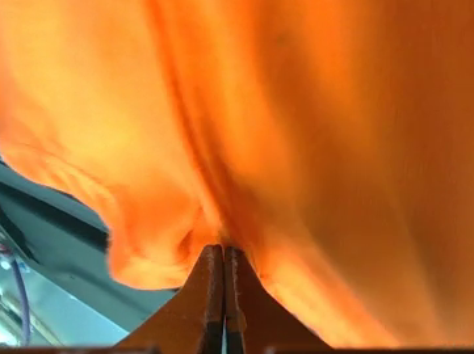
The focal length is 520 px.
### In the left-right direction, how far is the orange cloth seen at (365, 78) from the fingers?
0.025m right

